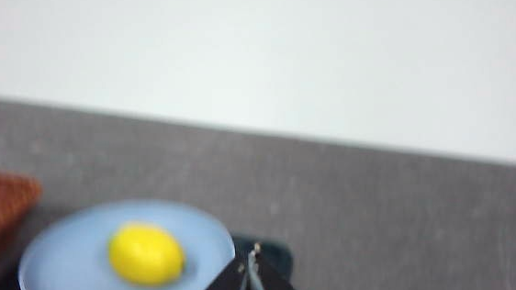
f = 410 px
Q: What's the grasp width for the small yellow lemon (cm)? No need to be exact. Reply in plain English.
A: Close to 7cm.
Q: Could you estimate how far the small yellow lemon is from the camera (cm)? No need to be exact. Reply in plain English.
A: The depth is 37cm.
Q: how far between the round light-blue plate at (x=59, y=281) and the small yellow lemon at (x=147, y=254)
In cm, please. No need to be exact. Reply in plain English.
A: Roughly 9cm.
